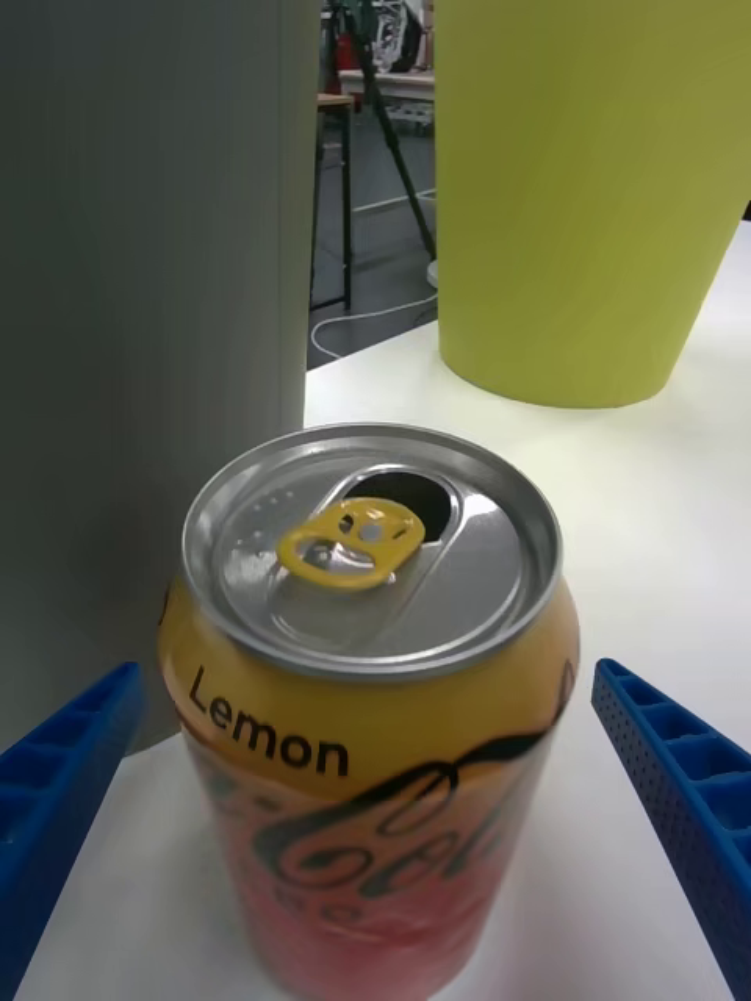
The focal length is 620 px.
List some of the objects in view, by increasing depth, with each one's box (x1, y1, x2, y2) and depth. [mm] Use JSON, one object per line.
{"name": "yellow red soda can", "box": [160, 425, 579, 1001], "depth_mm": 75}
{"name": "yellow-green bucket", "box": [437, 0, 751, 407], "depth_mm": 278}

